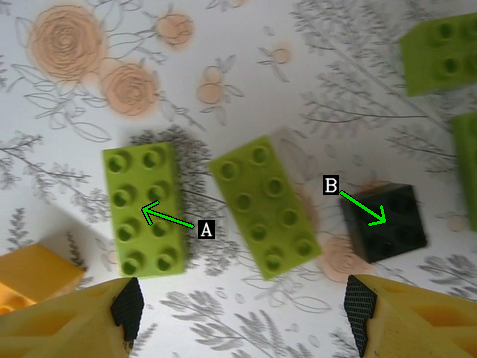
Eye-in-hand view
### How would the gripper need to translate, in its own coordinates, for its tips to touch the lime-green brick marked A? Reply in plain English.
Approximately 1.8 inches to the left, 0.0 inches up and 1.9 inches forward.

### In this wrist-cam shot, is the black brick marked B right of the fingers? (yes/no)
yes

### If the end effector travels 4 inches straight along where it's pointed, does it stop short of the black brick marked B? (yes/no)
no

